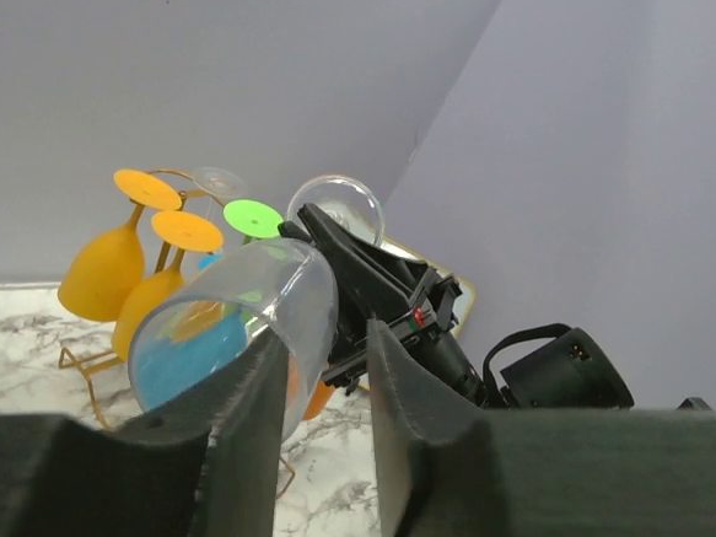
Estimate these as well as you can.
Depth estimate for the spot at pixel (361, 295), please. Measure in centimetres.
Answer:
roughly 27 cm
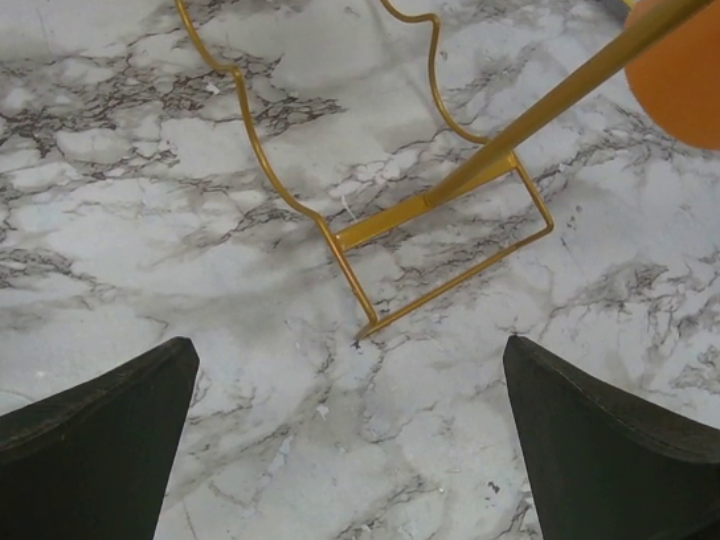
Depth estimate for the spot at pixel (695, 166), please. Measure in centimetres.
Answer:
roughly 48 cm
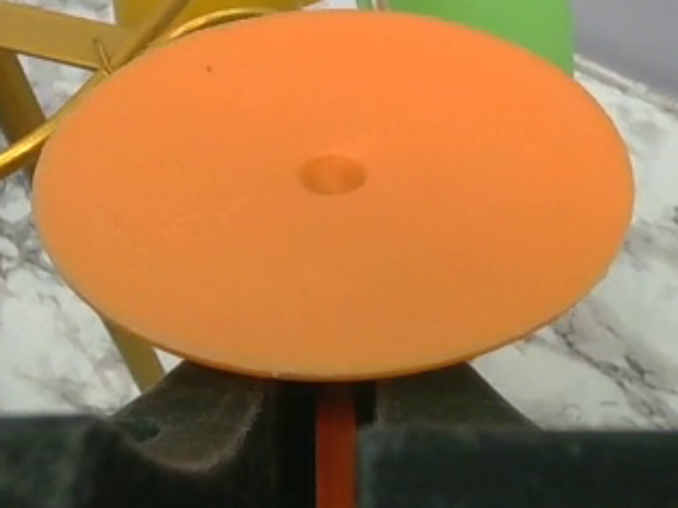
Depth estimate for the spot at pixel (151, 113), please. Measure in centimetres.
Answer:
roughly 11 cm
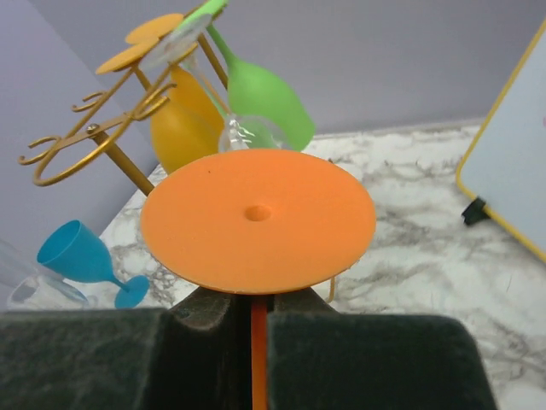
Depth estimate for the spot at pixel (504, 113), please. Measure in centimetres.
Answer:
roughly 40 cm
